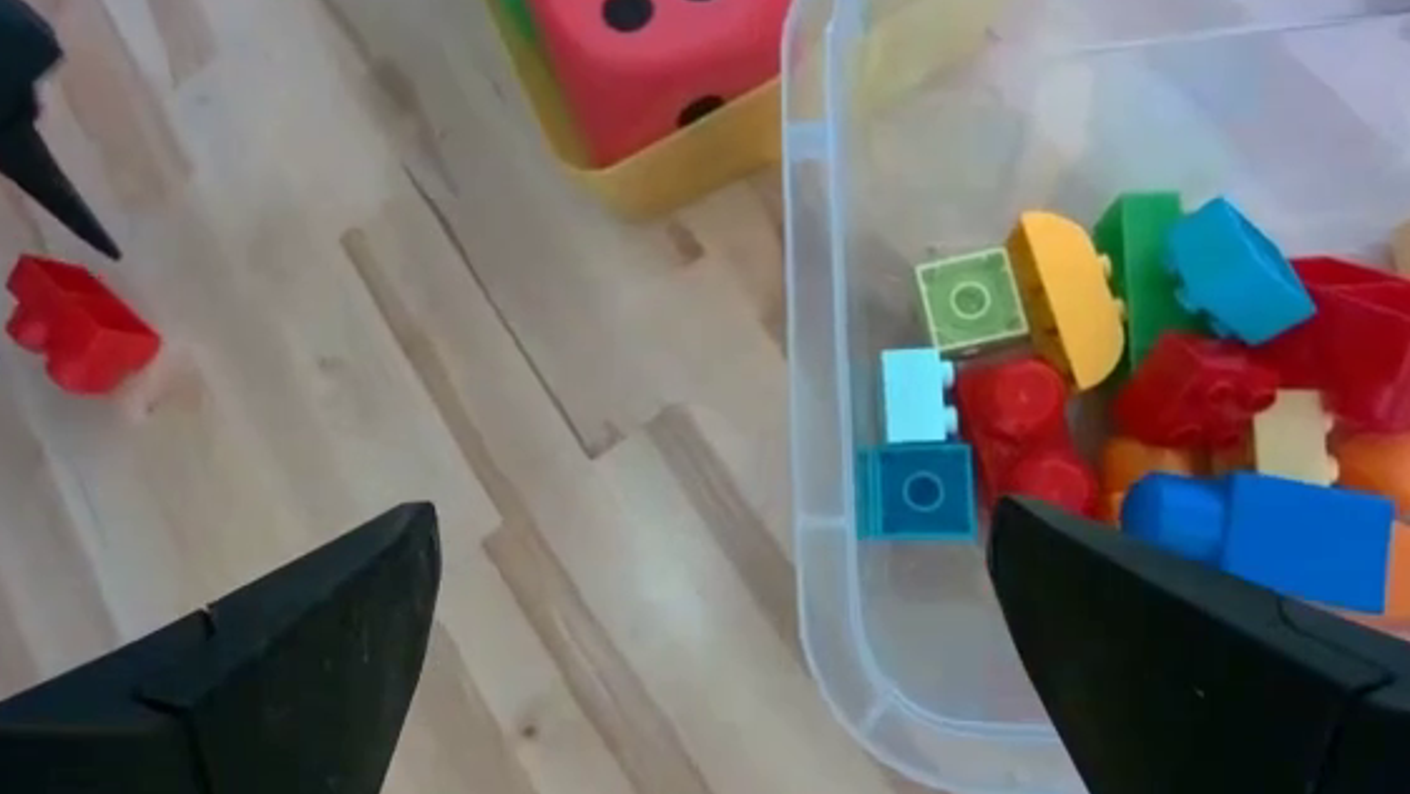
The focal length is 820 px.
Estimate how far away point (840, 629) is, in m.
0.160
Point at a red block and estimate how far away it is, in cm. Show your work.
Pixel: (76, 325)
Opposite edges: (16, 269), (125, 377)
Apparent size = √((125 - 16)² + (377 - 269)²) = 153 px
Actual size ≈ 6.8 cm
Distance from the camera = focal length × actual size / apparent size = 820 × 6.8 / 153 = 36.4 cm
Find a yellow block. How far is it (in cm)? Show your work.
Pixel: (1059, 270)
Opposite edges: (1046, 211), (1095, 386)
Apparent size = √((1095 - 1046)² + (386 - 211)²) = 182 px
Actual size ≈ 6.1 cm
Distance from the camera = focal length × actual size / apparent size = 820 × 6.1 / 182 = 27.5 cm
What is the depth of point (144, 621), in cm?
35.8
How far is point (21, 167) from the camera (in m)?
0.328
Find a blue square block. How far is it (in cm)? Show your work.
Pixel: (916, 476)
Opposite edges: (917, 443), (917, 538)
Apparent size = 538 - 443 = 95 px
Actual size ≈ 3.3 cm
Distance from the camera = focal length × actual size / apparent size = 820 × 3.3 / 95 = 28.5 cm
